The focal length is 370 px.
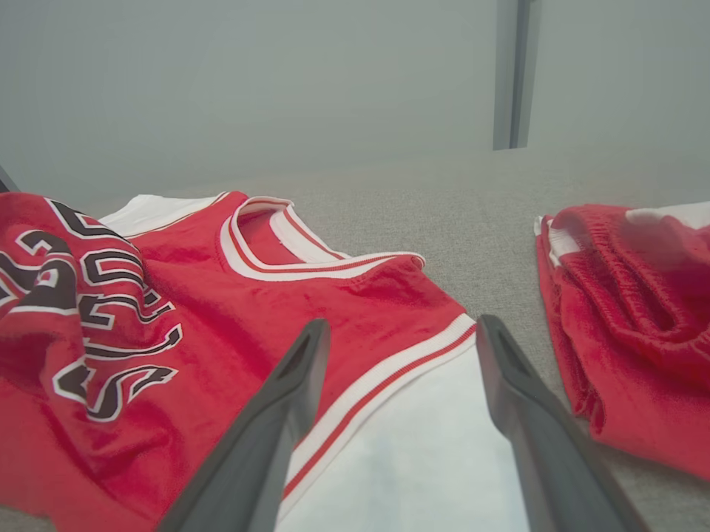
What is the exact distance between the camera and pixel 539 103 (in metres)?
0.60

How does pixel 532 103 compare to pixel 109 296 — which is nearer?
pixel 109 296

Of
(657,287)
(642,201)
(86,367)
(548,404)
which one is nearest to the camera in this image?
(548,404)

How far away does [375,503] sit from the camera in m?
0.13

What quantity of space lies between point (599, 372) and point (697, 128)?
74.8 centimetres

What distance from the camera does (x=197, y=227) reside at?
29.7 cm

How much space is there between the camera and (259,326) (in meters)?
0.19

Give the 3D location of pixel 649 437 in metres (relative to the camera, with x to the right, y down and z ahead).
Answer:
(0.099, 0.058, 0.106)

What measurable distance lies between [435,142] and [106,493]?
2.094 feet

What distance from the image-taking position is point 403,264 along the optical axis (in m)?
0.19

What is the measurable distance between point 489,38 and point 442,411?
59.7cm

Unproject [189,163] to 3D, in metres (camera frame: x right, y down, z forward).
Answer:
(-0.300, -0.185, 0.716)

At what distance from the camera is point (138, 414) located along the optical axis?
16.1 centimetres

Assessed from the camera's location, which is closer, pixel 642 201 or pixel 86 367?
pixel 86 367

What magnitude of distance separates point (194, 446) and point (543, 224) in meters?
0.22

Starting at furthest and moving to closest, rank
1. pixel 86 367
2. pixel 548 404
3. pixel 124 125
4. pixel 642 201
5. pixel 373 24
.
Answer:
pixel 124 125
pixel 373 24
pixel 642 201
pixel 86 367
pixel 548 404

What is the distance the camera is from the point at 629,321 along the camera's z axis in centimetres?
14.8

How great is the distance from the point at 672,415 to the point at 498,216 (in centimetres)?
17.1

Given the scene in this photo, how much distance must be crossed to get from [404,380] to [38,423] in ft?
0.53

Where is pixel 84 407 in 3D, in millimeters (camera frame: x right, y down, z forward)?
(-114, 60, 159)

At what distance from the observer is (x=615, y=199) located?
0.847 ft

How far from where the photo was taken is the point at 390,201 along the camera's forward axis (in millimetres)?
304

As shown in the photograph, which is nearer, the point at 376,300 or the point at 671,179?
the point at 376,300
